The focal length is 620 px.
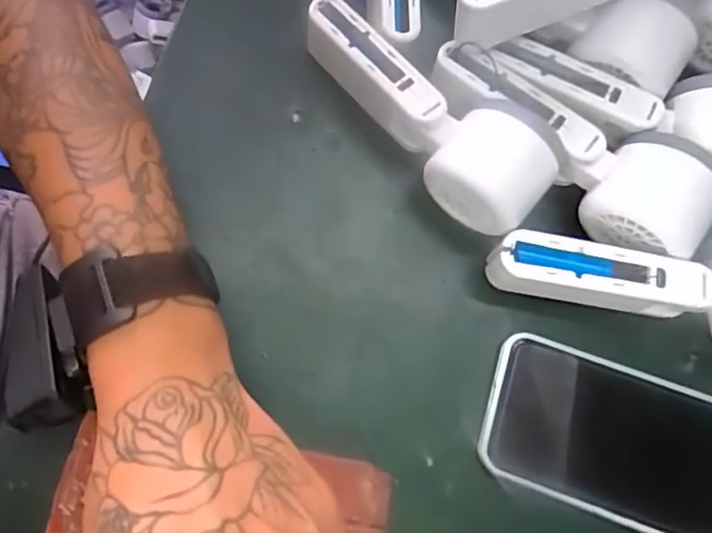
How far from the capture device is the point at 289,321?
1.143 ft

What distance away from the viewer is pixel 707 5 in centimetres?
35.4

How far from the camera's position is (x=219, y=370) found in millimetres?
268

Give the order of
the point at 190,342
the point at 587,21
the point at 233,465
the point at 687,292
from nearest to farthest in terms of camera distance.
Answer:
the point at 233,465, the point at 190,342, the point at 687,292, the point at 587,21

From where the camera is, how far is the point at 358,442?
345mm

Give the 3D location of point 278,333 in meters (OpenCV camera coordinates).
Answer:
(-0.044, 0.036, 0.347)

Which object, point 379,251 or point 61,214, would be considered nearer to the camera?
point 61,214

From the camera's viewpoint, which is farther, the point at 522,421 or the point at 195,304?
the point at 522,421

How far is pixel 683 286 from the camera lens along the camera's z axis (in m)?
0.33

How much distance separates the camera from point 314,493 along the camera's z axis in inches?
10.02

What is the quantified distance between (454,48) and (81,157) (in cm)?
21.4

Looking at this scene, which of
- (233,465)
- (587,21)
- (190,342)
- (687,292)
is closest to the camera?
(233,465)

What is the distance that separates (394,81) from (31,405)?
242 millimetres

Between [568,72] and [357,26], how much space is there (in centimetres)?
12.3

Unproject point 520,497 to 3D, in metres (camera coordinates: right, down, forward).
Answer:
(0.079, 0.113, 0.335)

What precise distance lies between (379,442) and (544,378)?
94mm

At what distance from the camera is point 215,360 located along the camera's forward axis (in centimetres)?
26.9

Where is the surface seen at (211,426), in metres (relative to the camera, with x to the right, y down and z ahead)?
(-0.057, 0.061, 0.246)

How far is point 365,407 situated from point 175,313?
0.423 ft

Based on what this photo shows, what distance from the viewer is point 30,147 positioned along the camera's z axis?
276mm

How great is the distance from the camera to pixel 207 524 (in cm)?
22.1

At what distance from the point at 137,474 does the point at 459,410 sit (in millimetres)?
175

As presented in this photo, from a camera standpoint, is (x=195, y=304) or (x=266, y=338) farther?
(x=266, y=338)
